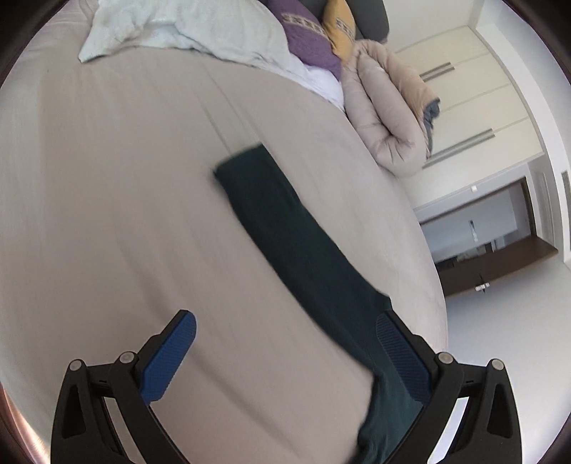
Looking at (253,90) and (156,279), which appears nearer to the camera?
(156,279)

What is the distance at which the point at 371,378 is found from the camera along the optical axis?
0.863ft

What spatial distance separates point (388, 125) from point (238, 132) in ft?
2.830

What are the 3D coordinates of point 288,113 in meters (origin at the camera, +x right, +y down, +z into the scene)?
(0.006, -0.265, 0.380)

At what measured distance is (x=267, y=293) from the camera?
0.621 feet

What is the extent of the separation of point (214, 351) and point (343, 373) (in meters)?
0.164

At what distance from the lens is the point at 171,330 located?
0.083 meters

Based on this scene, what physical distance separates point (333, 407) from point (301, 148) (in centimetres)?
38.6

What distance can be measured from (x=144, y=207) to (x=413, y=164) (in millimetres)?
1112

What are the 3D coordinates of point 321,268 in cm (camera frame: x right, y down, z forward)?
(4.2, 2.7, 25.7)

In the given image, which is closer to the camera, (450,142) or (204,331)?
(204,331)

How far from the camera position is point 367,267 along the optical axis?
0.373m

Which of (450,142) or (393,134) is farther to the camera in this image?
(450,142)

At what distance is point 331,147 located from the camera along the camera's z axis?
474mm

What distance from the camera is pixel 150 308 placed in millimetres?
116

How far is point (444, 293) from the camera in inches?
81.72

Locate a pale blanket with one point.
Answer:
[186,32]

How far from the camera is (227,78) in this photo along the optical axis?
278 millimetres
